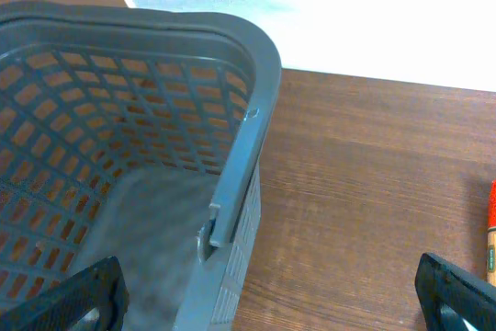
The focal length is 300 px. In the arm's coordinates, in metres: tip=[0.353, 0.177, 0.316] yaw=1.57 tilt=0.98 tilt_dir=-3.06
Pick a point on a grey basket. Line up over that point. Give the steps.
Grey basket: pixel (127, 93)
Where the gripper would land: (298, 320)
Gap right in the picture ~ -0.192 m
Gap up in the picture ~ 0.233 m
Picture right, in the arm's axes = (cos(yaw), sin(yaw)) = (cos(1.57), sin(1.57)) = (0.001, 1.000)
Picture up, in the arm's axes = (-sin(yaw), cos(yaw)) = (-1.000, 0.001)
Move = gap right * picture right + gap up * picture up = -0.192 * (0.001, 1.000) + 0.233 * (-1.000, 0.001) = (-0.233, -0.192) m
New position = tip + move = (0.353, 0.177) + (-0.233, -0.192) = (0.120, -0.015) m
Length of the move = sqrt((-0.233)**2 + (-0.192)**2) = 0.302 m
Lined up to begin with (within 0.02 m)? 0.302 >= 0.02, so no
